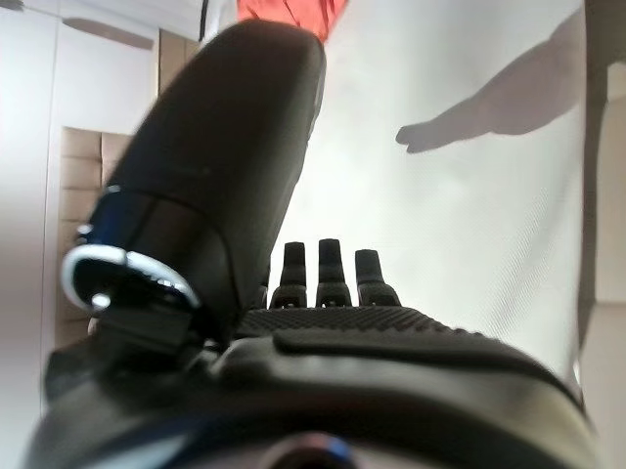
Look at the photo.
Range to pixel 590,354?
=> 0.300 meters.
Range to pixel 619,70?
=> 0.313 meters.
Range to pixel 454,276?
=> 0.280 meters.
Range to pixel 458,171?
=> 0.287 meters.
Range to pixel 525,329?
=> 0.275 meters.
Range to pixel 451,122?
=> 0.293 meters.
